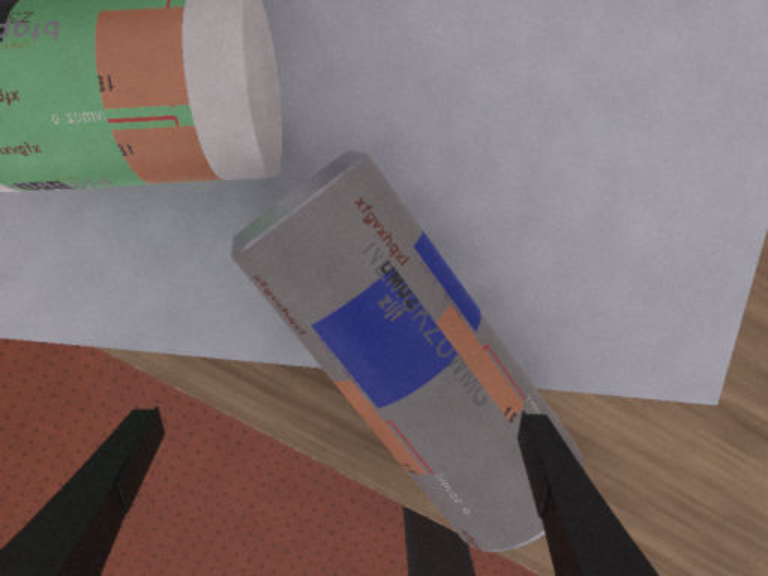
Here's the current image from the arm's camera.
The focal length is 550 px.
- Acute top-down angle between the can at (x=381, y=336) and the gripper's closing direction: 53 degrees
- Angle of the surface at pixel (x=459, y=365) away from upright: 61 degrees
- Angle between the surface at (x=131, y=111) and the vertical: 74 degrees
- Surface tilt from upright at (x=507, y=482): 83 degrees
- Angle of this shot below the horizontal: 75 degrees
